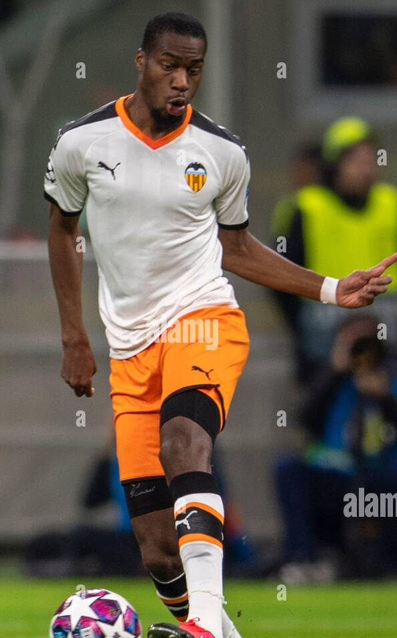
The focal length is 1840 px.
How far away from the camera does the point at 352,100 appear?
1672 centimetres

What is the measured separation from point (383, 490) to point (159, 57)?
6766mm

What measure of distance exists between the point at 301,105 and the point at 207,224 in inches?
401

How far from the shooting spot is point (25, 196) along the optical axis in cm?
1587

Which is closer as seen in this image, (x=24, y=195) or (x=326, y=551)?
(x=326, y=551)

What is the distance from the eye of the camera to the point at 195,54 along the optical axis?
6.45 meters

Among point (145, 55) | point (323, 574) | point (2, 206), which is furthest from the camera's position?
point (2, 206)

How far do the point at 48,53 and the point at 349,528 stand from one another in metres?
5.96

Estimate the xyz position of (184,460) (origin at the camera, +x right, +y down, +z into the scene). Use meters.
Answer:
(-0.05, 0.48, 6.25)

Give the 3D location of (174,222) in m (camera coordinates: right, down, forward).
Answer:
(-0.09, -0.34, 6.58)

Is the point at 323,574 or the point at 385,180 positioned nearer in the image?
the point at 323,574

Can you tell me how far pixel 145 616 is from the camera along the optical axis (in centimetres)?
1035

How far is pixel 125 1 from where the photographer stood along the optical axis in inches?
650

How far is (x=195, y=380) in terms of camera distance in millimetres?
6423

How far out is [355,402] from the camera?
12.9m

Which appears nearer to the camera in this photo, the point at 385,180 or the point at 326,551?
the point at 326,551

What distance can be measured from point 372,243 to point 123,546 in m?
2.82

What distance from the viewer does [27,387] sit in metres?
14.4

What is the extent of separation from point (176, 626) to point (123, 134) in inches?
74.7

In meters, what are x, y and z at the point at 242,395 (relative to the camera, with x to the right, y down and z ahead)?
(0.34, 0.59, 14.26)

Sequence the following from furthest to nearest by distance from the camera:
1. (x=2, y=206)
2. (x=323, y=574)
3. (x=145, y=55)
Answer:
1. (x=2, y=206)
2. (x=323, y=574)
3. (x=145, y=55)

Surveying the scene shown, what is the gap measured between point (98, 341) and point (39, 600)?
2.97 meters

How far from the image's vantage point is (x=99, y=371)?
13996mm
